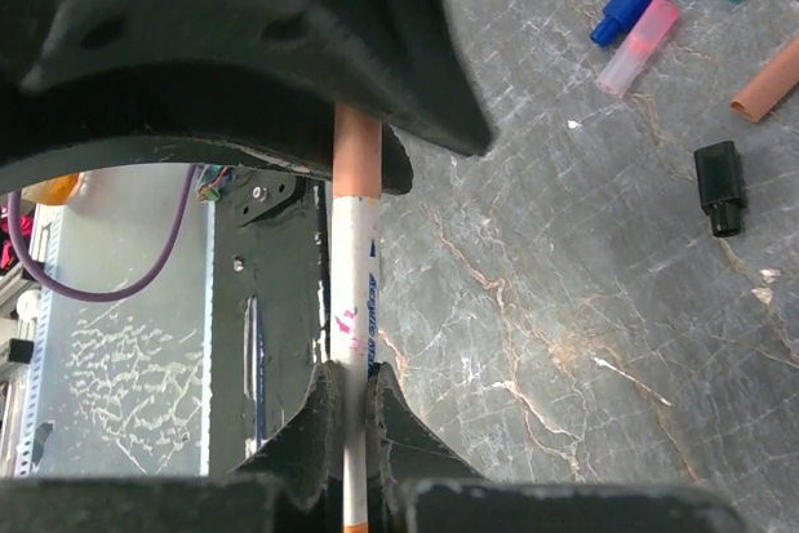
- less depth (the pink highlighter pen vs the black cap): black cap
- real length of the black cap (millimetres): 34
